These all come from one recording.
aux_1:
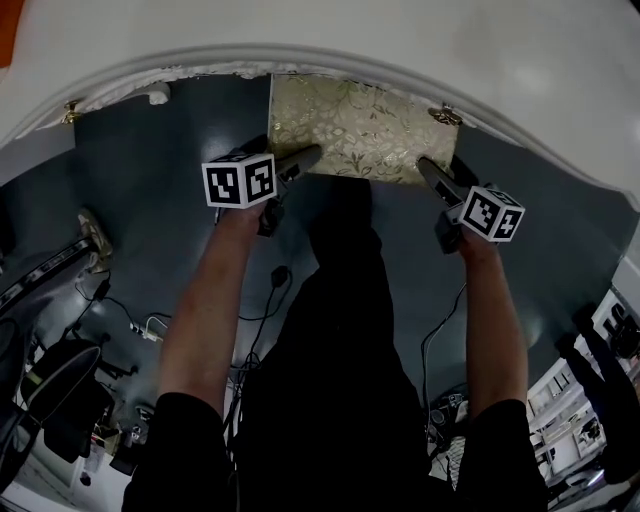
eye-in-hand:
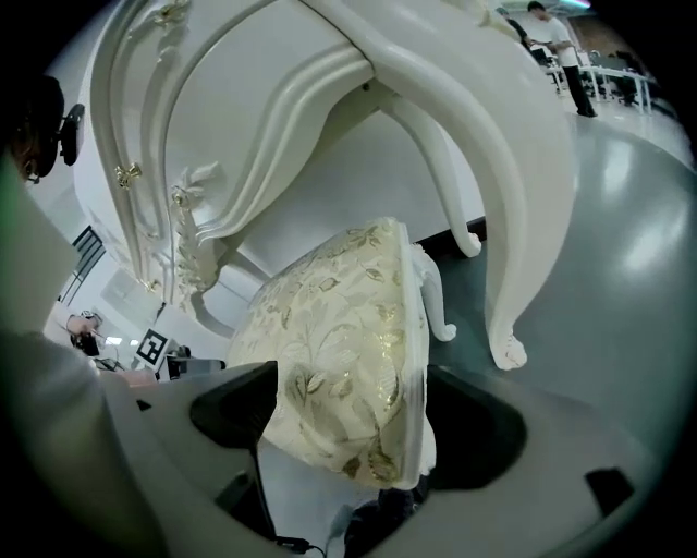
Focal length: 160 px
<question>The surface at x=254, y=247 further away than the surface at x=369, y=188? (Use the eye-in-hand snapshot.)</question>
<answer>Yes</answer>
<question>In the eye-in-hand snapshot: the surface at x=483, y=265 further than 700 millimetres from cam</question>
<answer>No</answer>
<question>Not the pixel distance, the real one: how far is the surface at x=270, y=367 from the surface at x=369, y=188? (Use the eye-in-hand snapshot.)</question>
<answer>540 millimetres</answer>
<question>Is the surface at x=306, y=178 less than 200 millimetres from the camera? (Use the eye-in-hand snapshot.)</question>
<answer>No</answer>
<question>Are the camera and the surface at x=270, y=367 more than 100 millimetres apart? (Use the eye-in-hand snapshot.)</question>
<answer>No</answer>
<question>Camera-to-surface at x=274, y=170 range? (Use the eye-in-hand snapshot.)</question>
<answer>83 millimetres</answer>
